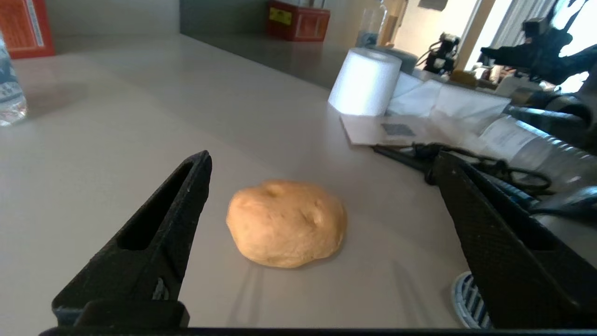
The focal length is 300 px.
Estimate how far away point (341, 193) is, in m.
0.304
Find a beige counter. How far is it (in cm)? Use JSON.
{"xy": [116, 140], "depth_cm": 31.5}
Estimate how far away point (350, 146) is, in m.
0.400
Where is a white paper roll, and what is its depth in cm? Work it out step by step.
Position in the image: (365, 81)
Opposite edges: (353, 115), (378, 51)
Size in the image = √((378 - 353)² + (115 - 51)²) = 69 px
Actual size ≈ 11.2 cm
Distance from the camera = focal length × actual size / size in the image = 300 × 11.2 / 69 = 48.7 cm
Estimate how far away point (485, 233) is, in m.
0.092
